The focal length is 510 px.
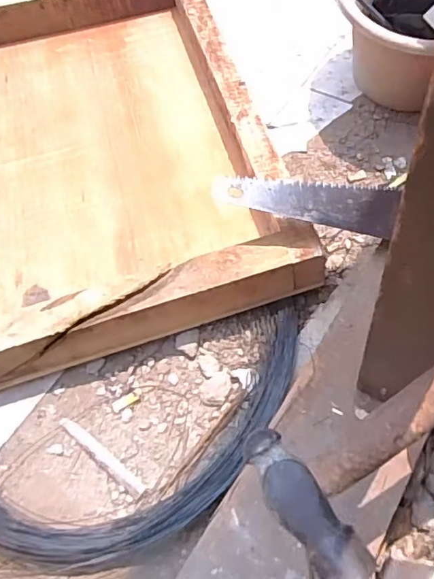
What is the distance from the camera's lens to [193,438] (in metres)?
0.526

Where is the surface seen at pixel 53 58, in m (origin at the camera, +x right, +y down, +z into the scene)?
(-0.253, -0.361, 0.797)

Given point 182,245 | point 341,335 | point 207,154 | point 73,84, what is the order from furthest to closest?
point 73,84 > point 207,154 > point 182,245 > point 341,335

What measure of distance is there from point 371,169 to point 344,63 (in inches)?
8.25

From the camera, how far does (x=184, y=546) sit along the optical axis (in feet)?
1.569

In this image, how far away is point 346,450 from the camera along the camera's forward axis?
25.8 cm

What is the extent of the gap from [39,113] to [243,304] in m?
0.437

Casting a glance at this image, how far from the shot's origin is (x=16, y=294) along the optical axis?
0.595 m

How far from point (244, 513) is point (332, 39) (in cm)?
69.2

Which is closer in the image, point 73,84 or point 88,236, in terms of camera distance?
point 88,236

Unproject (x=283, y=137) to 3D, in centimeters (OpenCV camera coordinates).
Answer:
(9.2, -21.2, 68.7)

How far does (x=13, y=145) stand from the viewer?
71.3cm

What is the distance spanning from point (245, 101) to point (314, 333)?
0.300 m

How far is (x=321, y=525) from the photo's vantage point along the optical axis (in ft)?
0.823

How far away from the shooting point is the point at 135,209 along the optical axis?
2.069 feet

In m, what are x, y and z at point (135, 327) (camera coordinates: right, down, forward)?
(-0.078, 0.035, 0.521)

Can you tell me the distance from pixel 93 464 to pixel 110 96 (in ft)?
1.642

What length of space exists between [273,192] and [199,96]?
11.90 inches

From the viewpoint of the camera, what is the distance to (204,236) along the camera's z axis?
59.9 cm

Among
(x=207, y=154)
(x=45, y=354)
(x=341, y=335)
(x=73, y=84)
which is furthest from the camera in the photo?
(x=73, y=84)

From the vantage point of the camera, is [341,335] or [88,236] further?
[88,236]

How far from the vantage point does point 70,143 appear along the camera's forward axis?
0.703 metres

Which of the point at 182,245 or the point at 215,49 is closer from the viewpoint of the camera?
the point at 182,245
